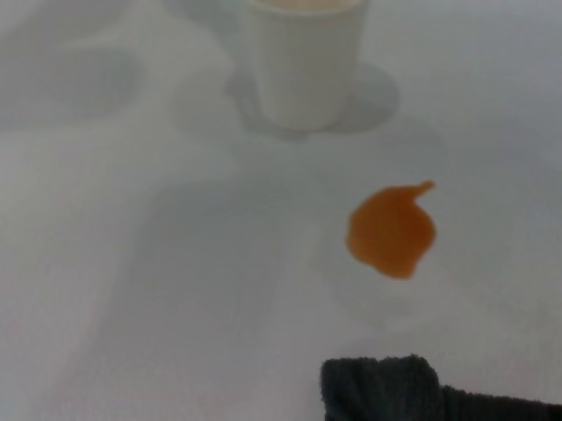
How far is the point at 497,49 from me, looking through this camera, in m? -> Roughly 0.357 m.
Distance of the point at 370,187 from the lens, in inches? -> 11.2 in from the camera.
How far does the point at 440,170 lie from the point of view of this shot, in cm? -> Depth: 29.2 cm.
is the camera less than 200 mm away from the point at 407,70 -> Nope.
